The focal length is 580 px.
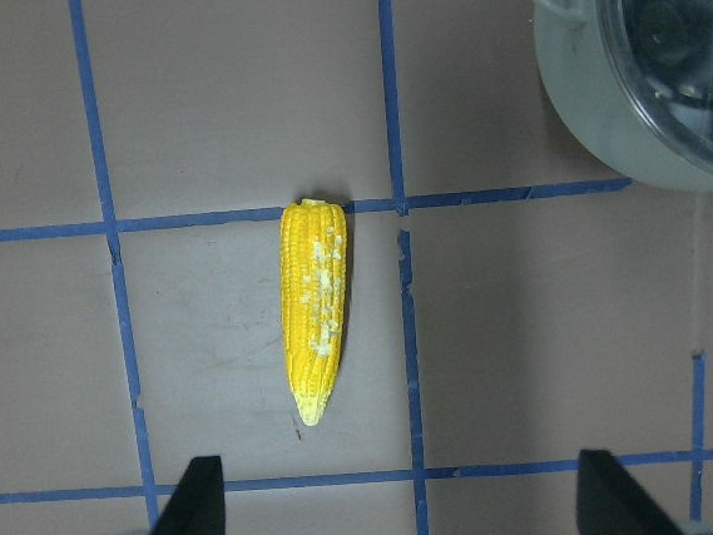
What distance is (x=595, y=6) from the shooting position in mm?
308

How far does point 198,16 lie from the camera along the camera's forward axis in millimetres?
443

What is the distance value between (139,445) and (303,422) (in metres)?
0.147

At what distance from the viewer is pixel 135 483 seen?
0.520m

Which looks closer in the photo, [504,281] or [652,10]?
[652,10]

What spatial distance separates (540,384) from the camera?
494mm

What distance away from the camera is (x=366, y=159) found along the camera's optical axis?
461 millimetres

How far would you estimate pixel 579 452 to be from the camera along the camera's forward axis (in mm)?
504

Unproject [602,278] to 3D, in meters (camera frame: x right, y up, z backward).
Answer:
(0.201, -0.009, -0.476)

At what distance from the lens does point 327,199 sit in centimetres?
46.8

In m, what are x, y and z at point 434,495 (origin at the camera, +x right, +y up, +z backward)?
(0.068, -0.201, -0.516)

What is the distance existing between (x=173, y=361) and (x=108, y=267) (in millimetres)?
96

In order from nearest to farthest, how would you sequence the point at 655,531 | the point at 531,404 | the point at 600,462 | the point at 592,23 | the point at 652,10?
the point at 655,531
the point at 600,462
the point at 592,23
the point at 652,10
the point at 531,404

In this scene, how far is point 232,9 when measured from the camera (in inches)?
17.37

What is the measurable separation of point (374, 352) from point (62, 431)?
0.285 m

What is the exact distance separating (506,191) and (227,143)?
0.227 meters

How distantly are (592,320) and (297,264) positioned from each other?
0.815ft

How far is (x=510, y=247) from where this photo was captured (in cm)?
47.2

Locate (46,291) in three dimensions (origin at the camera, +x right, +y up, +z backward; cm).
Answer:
(-26.1, -2.0, -48.7)

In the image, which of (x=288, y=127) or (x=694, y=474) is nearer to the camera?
(x=288, y=127)

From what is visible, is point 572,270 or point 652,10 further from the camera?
point 572,270

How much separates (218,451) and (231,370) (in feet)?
0.252

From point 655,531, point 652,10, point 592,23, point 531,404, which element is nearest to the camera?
point 655,531
